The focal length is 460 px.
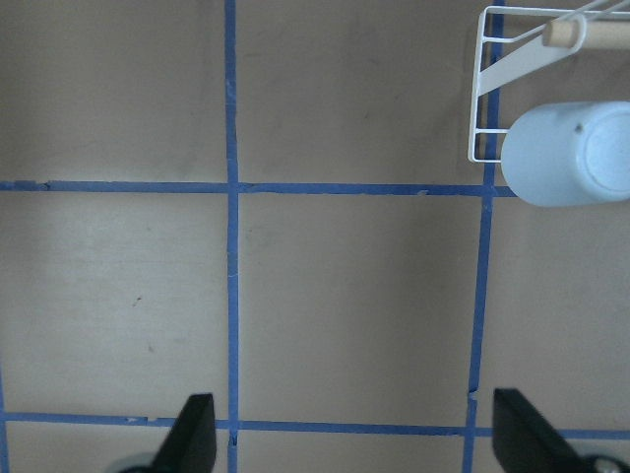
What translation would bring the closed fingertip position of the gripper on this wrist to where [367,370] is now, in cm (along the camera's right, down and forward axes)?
(3.8, 7.3, 28.9)

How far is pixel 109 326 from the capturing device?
45.4 centimetres

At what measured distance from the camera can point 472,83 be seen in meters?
0.406

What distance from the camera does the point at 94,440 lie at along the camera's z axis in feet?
1.550

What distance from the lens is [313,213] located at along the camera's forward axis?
429mm

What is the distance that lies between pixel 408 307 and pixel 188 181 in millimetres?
240

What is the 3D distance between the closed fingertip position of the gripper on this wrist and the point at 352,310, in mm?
282

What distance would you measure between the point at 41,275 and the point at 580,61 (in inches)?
21.23

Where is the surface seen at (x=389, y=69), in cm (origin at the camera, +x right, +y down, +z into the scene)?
(6.4, -14.9, 40.8)

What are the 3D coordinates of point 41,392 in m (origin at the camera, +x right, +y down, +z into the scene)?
(-0.282, 0.160, 0.467)

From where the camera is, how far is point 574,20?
0.237m

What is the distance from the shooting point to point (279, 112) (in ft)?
1.367

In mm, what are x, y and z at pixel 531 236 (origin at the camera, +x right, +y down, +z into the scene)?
(198, 0, 424)

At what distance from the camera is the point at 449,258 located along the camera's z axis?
16.93 inches

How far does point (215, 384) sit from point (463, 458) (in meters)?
0.260

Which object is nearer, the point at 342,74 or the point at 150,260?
the point at 342,74

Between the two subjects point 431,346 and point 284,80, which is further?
point 431,346

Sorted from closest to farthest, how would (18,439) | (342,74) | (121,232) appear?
(342,74), (121,232), (18,439)

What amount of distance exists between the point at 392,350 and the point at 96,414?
30.8 centimetres

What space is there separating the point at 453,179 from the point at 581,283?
15.6cm

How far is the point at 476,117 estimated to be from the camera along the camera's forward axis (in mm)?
410

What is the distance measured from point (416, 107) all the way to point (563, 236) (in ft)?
0.591

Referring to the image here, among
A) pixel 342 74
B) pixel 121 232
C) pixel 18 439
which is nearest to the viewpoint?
pixel 342 74

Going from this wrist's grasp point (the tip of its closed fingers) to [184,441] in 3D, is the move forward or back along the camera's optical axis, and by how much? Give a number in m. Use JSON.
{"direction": "back", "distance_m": 0.043}

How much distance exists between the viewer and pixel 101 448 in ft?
1.553

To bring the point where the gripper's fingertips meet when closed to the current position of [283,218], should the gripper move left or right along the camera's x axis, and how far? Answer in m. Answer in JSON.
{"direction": "left", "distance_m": 0.044}
